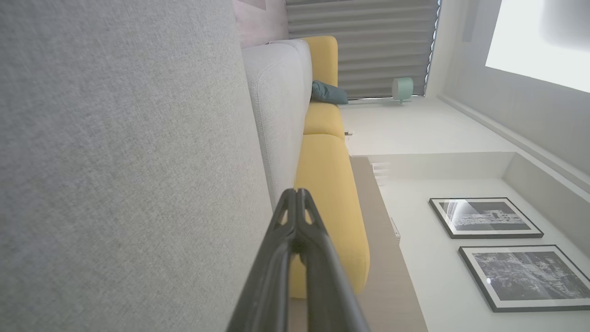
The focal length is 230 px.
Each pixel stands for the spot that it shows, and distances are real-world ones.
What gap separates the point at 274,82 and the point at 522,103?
2.672m

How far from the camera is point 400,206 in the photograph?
6.012 ft

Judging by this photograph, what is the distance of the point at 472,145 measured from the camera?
2053mm

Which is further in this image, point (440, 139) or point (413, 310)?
point (440, 139)

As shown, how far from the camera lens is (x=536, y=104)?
1.909m

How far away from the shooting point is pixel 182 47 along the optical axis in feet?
0.646

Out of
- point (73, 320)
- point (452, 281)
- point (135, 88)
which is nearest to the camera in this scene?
point (73, 320)

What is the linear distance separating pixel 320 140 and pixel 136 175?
1.526m

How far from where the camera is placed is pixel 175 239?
0.601 ft

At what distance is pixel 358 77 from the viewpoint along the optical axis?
3479 millimetres

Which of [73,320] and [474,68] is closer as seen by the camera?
[73,320]

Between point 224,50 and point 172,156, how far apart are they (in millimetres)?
181

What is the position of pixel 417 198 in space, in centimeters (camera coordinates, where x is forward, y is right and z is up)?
(189.5, 104.4, -19.6)

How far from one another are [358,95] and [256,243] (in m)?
3.701

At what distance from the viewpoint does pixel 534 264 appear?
1.257 metres

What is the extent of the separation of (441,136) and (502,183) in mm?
681

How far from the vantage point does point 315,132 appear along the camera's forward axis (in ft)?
5.929

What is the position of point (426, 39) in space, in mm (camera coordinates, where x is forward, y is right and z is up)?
(3136, 1887, 1946)

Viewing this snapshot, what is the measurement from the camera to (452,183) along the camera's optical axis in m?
2.030

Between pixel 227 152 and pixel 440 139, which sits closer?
pixel 227 152

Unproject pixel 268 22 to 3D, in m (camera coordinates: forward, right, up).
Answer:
(2.057, -0.238, 1.418)

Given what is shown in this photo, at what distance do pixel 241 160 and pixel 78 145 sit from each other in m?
0.208

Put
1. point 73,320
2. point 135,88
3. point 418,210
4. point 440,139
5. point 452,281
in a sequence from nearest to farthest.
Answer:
point 73,320
point 135,88
point 452,281
point 418,210
point 440,139
